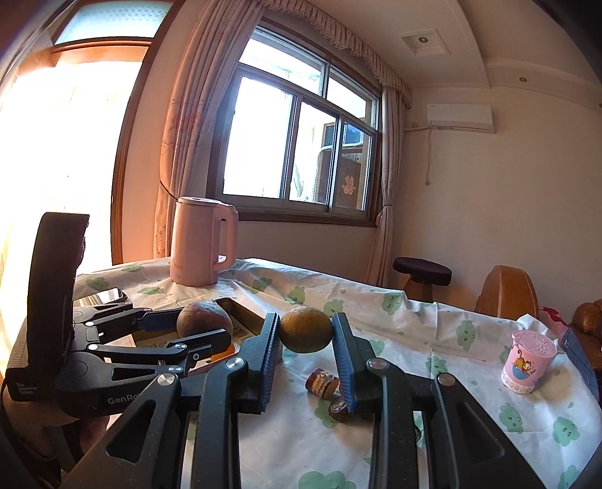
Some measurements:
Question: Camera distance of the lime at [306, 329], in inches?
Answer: 4.1

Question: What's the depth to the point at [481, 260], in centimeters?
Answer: 184.0

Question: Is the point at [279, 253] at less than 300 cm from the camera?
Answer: yep

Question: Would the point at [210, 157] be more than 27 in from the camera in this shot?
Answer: yep

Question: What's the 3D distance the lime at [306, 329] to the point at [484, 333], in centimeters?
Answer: 44.3

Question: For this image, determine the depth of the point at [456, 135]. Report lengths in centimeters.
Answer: 185.6

